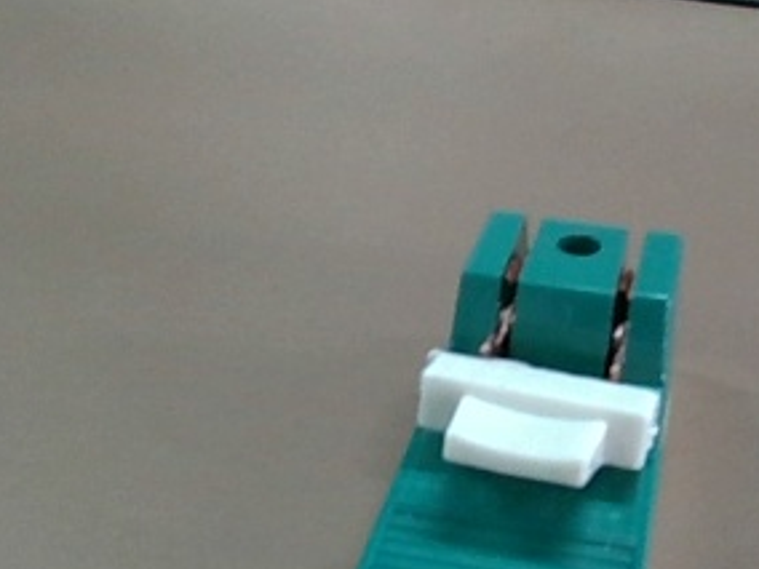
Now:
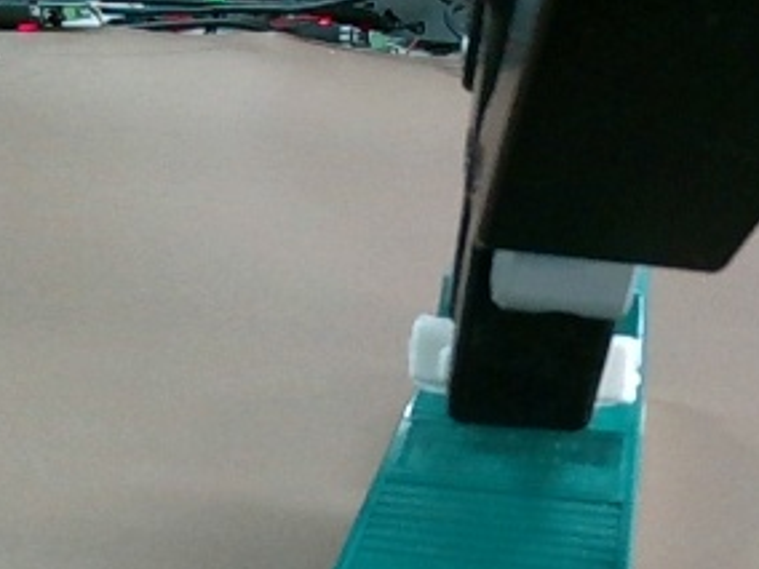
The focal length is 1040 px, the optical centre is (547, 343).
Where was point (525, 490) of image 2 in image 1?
[534, 523]
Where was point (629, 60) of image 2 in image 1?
moved
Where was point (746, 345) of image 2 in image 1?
out of view
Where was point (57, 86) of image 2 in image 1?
out of view
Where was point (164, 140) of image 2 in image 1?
[189, 45]
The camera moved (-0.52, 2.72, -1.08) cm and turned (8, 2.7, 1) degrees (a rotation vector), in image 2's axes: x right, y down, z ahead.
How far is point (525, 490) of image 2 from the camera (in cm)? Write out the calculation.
Same point in image 1: (534, 523)
Lens distortion: small
With the camera's turn undone = (534, 523) rotated by (-8, -2.7, -1) degrees = (488, 678)
Disparity in y = 678 - 490 = 188 px
Pixels from centre = 678 - 343 = 335 px
Depth = (focal length * move down - pixels from centre * move ahead) / disparity = (1040 * 2.72 - 335 * (-1.08)) / 188 = (2828.8 - (-361.8)) / 188 = 3190.6 / 188 = 17.0 cm
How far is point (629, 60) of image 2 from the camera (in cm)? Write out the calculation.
Same point in image 1: it moved, so can't triangulate
Depth by eye ~ 10.5 cm
